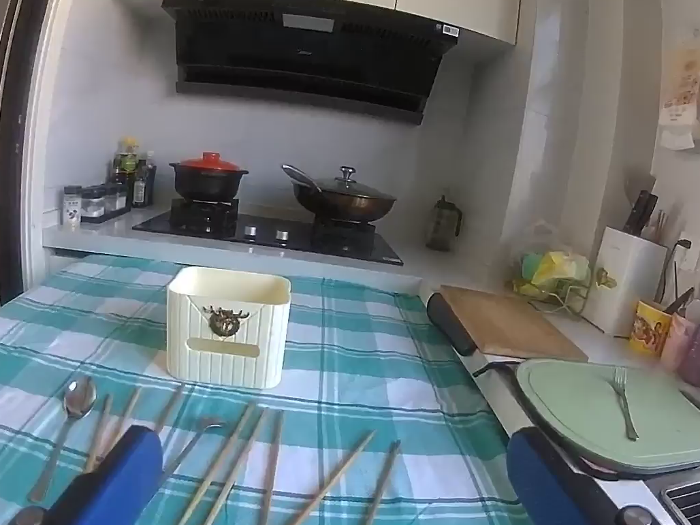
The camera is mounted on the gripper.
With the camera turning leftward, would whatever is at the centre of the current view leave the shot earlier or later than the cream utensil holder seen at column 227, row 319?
Earlier.
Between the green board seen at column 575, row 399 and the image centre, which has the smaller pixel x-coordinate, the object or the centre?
The centre.
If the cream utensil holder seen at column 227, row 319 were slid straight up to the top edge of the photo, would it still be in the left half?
Yes.
